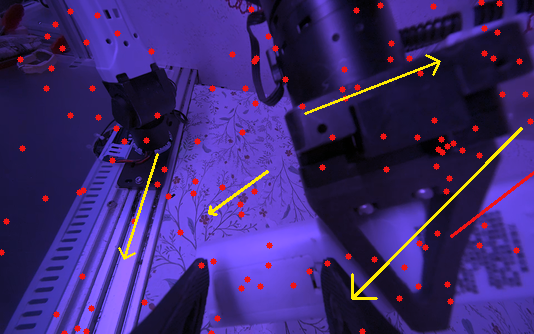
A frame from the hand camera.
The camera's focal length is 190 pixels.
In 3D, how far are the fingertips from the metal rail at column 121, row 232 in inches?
11.3 in.
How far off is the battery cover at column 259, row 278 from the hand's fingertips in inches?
0.5 in.
